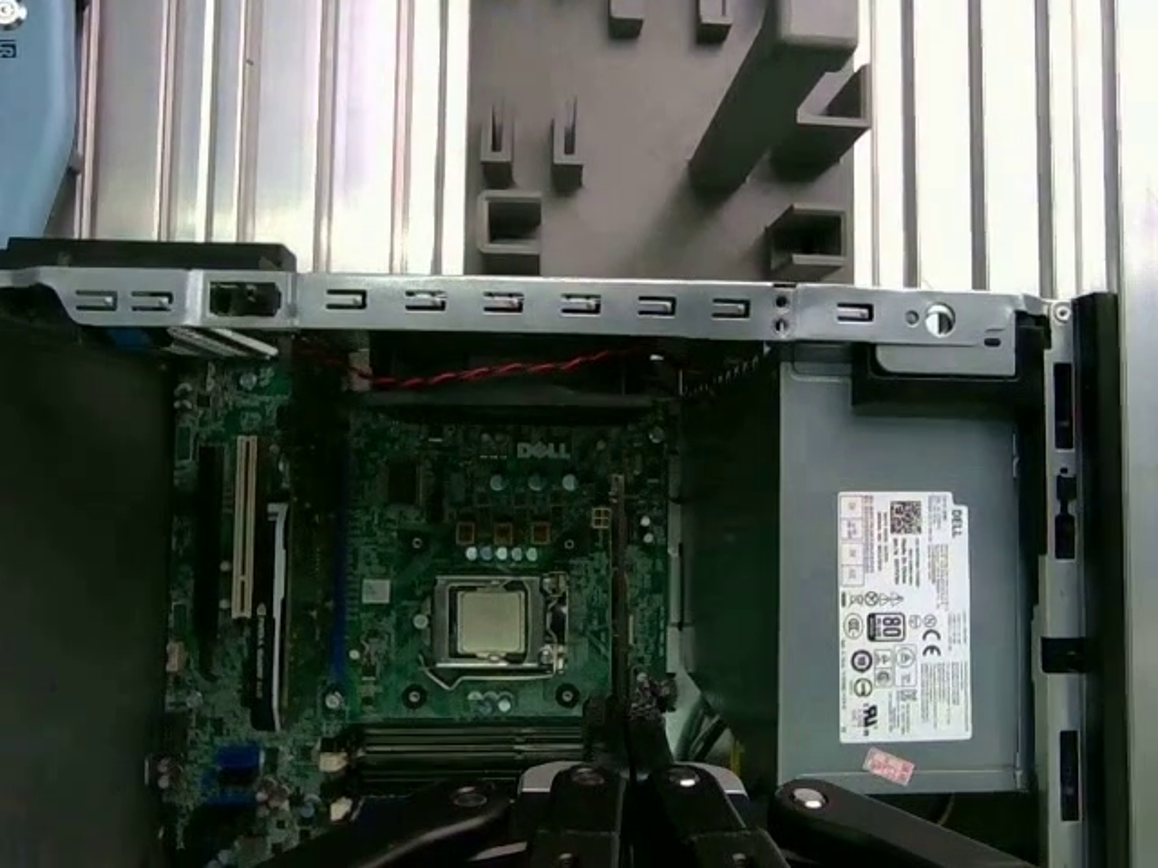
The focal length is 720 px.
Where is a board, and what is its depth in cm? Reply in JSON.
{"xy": [455, 509], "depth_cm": 35.5}
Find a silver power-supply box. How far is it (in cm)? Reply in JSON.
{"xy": [905, 599], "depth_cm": 22.3}
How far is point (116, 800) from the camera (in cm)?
30.5
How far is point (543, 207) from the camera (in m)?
0.373
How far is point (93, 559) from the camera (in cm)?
28.6
